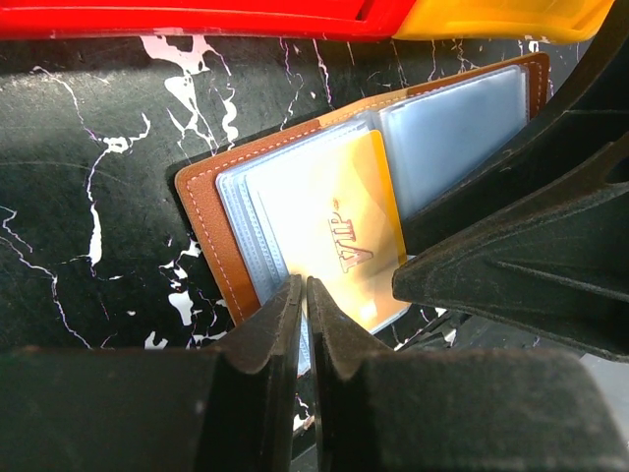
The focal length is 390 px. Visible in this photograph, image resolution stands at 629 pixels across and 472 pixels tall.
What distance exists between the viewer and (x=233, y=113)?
5.35 inches

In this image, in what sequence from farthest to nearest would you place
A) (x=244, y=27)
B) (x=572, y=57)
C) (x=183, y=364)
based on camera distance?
(x=572, y=57) → (x=244, y=27) → (x=183, y=364)

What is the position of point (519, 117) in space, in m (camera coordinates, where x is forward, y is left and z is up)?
(0.165, -0.092, 0.053)

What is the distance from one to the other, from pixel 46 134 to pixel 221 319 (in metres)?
0.09

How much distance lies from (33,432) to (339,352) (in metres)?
0.06

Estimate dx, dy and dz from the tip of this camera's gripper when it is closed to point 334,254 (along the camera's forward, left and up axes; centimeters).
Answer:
(0.5, -1.3, 1.2)

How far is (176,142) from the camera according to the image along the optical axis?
12.9cm

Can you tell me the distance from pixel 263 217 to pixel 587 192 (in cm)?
9.8

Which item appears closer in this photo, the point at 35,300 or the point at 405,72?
the point at 35,300

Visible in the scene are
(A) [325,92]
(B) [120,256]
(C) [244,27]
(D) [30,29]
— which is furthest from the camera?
(A) [325,92]

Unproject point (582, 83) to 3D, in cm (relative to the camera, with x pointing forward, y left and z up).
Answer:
(13.2, -9.6, 5.4)

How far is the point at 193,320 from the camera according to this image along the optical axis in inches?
5.74

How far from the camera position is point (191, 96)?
0.13 meters

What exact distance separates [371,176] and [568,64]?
17.1 cm

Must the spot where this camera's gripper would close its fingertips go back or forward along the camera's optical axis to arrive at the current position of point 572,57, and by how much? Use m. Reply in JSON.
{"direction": "forward", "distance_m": 0.079}

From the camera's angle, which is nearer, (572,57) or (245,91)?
(245,91)

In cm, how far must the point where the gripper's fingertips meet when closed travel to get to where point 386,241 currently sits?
4.3

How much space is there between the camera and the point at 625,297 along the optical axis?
11.5 centimetres

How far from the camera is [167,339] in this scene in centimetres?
14.3

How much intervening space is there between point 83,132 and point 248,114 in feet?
0.18

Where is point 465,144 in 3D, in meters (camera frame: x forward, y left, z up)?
(0.160, -0.066, 0.040)

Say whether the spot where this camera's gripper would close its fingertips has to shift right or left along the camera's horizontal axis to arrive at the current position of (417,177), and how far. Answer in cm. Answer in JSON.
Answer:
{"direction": "right", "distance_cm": 4.7}

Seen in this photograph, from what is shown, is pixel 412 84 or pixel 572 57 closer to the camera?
pixel 412 84

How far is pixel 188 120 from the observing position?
5.07 inches

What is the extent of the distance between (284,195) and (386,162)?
1.80 inches

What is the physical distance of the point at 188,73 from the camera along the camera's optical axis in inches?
4.94

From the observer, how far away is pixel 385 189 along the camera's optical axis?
0.518 ft
